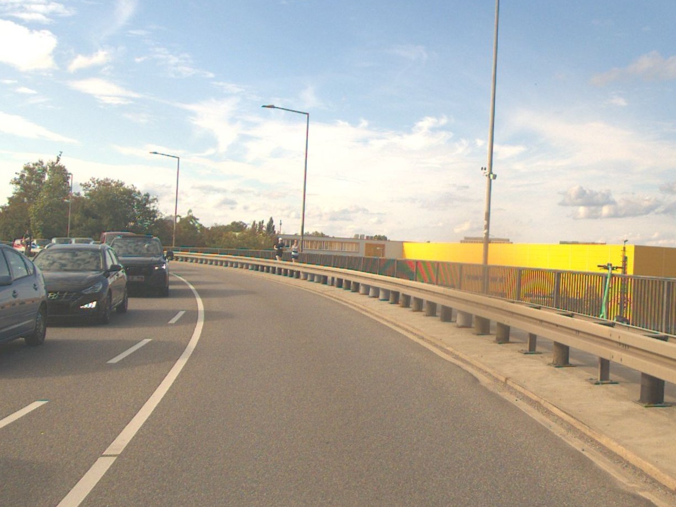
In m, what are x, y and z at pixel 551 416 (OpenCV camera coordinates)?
(1.92, 1.40, 7.93)

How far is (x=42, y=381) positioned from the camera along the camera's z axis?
10174 mm

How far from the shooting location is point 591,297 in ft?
55.7

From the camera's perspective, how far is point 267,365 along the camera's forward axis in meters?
11.2

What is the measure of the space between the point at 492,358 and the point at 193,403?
4.47 m

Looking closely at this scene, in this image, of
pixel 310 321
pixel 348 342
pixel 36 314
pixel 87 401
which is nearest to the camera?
pixel 87 401

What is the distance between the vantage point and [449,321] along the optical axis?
55.9 ft

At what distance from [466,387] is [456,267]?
56.8ft

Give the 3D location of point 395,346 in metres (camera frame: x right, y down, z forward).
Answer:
(0.88, 1.36, 13.59)

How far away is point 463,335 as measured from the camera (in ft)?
47.0

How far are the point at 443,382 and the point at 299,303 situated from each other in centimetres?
1325

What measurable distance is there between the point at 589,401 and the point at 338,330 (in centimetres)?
824

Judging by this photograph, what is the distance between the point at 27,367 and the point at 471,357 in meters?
5.69

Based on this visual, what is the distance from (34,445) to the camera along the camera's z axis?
688 cm

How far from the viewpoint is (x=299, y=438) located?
712 cm

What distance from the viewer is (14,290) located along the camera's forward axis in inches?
487

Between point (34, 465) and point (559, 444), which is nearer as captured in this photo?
point (34, 465)

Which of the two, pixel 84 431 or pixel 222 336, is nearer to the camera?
pixel 84 431

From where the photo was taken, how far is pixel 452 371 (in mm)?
10843

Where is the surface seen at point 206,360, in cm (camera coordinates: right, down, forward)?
(-171, 134, 1178)

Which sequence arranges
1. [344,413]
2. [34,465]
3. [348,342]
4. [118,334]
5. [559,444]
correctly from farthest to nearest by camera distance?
[118,334]
[348,342]
[344,413]
[559,444]
[34,465]

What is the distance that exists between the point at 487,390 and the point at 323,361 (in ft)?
9.68

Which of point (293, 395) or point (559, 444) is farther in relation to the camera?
point (293, 395)
